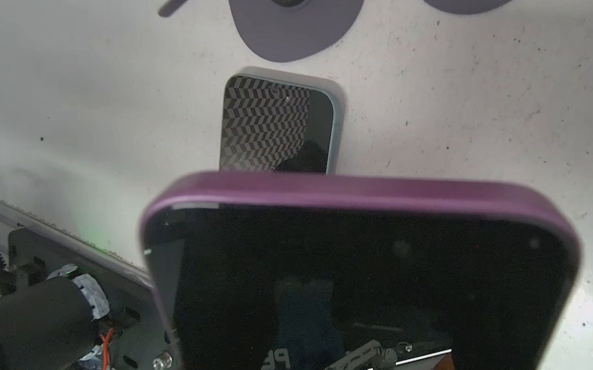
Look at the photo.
Need depth of the spot at (71,171) from the camera. Measure in cm. A rough figure will do. Approximately 27 cm.
Find the distance between the spot at (51,366) and the camera. Measure in cm. A rough figure will do. 24 cm.
How far do you reckon the spot at (440,38) is from the spot at (15,109), in cm? A rough figure will do. My estimate is 34 cm.
Not the pixel distance, the real one: how far is the spot at (51,366) from the spot at (208,45), in cm? A rough figure will do. ~23 cm
Given the spot at (490,150) and the spot at (208,45), return the one farther from the camera. Farther: the spot at (208,45)
Depth reading at the spot at (15,109), in cm? A rough figure will do. It's 29 cm away.
Give the depth of the spot at (440,38) relative to the camera. Measure in cm. A rough figure will do. Roughly 13 cm from the viewpoint.
